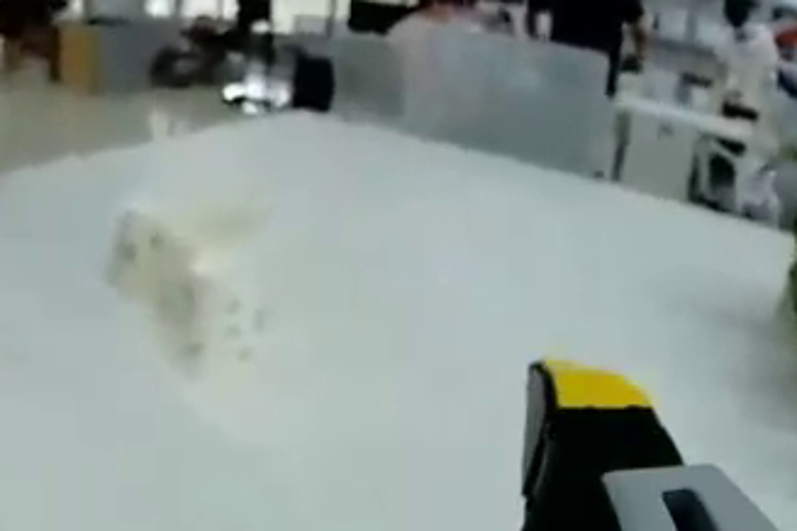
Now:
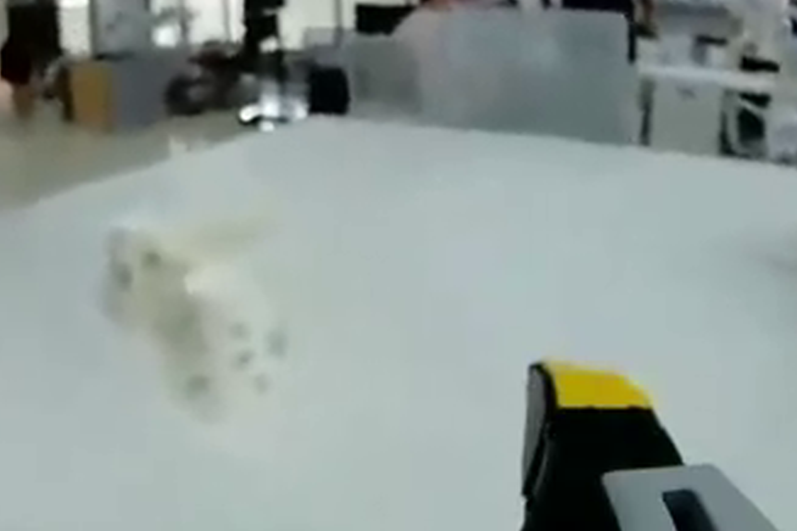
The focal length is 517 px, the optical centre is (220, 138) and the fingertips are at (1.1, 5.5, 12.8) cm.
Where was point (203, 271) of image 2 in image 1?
[203, 256]
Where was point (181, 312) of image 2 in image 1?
[186, 292]
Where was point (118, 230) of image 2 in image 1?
[127, 211]
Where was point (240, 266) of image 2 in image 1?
[237, 254]
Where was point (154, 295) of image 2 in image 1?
[156, 274]
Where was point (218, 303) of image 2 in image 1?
[217, 286]
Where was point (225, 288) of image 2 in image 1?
[222, 274]
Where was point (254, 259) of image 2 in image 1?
[251, 248]
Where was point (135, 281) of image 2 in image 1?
[139, 259]
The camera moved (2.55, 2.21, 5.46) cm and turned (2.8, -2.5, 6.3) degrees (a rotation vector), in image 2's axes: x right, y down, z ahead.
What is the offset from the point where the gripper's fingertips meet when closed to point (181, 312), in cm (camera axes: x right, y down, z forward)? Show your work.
In image 1: (186, 292)
Lens distortion: small
Without the rotation = (186, 292) rotated by (-2.8, 2.5, -6.3) degrees = (227, 321)
Shift in x = 227 - 181 = 46 px
Pixels from centre = 227 - 220 = 7 px
Depth = (focal length * move right - pixels from centre * move ahead) / shift = (517 * 2.55 - 7 * 5.46) / 46 = (1318.35 - 38.22) / 46 = 1280.13 / 46 = 27.8 cm
Right of the camera ~ -2.2 cm
Down from the camera ~ 9.8 cm
Offset = (right, down, depth) - fingertips = (-2.2, 9.8, 27.8) - (1.1, 5.5, 12.8) = (-3.3, 4.3, 15.0) cm
Is that point where the fingertips would close? no
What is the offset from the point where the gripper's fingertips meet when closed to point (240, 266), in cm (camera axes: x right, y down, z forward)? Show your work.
In image 1: (237, 254)
Lens distortion: small
Without the rotation = (237, 254) rotated by (-2.8, 2.5, -6.3) degrees = (274, 277)
Shift in x = 274 - 240 = 34 px
Pixels from centre = 274 - 220 = 54 px
Depth = (focal length * move right - pixels from centre * move ahead) / shift = (517 * 2.55 - 54 * 5.46) / 34 = (1318.35 - 294.84) / 34 = 1023.51 / 34 = 30.1 cm
Right of the camera ~ 1.1 cm
Down from the camera ~ 7.6 cm
Offset = (right, down, depth) - fingertips = (1.1, 7.6, 30.1) - (1.1, 5.5, 12.8) = (0.0, 2.1, 17.3) cm
Is that point where the fingertips would close? no
